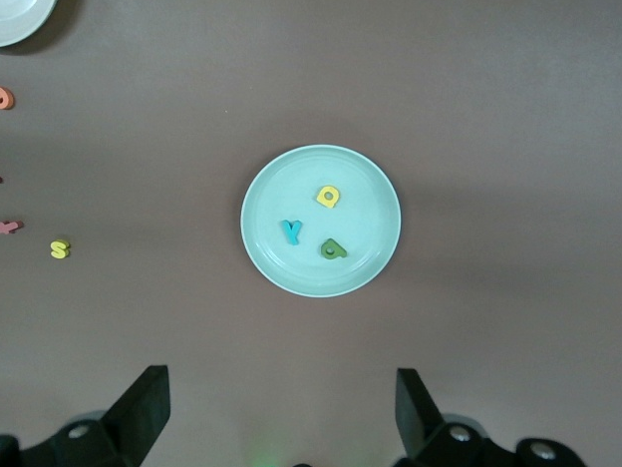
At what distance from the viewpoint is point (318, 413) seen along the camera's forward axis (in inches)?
24.01

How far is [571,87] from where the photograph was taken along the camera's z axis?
0.449 meters

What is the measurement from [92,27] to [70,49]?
37 millimetres

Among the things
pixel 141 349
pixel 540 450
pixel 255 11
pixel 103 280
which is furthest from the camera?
pixel 141 349

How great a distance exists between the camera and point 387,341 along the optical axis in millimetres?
565

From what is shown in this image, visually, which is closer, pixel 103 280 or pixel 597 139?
pixel 597 139

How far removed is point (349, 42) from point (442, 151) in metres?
0.169

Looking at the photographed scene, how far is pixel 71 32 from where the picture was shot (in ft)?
1.433

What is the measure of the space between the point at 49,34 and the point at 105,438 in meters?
0.499

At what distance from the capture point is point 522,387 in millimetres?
589

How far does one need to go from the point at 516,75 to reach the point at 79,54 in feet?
1.668

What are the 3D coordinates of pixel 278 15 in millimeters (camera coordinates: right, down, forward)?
(-36, -243, 429)

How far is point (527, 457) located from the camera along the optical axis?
0.093 m

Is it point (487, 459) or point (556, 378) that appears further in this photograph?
point (556, 378)

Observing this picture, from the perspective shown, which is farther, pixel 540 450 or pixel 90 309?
pixel 90 309

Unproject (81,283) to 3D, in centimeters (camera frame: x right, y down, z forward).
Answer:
(-32.5, 7.1, 54.1)

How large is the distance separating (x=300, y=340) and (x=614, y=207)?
1.500 feet

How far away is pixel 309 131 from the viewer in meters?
0.469

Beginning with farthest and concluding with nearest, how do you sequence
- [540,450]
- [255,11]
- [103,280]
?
[103,280] → [255,11] → [540,450]

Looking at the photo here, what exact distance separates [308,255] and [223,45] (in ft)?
0.899

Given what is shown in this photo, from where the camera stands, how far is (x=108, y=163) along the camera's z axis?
1.589ft

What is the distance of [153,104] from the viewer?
1.512ft

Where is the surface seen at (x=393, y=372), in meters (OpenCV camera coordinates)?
(0.125, 0.211, 0.582)
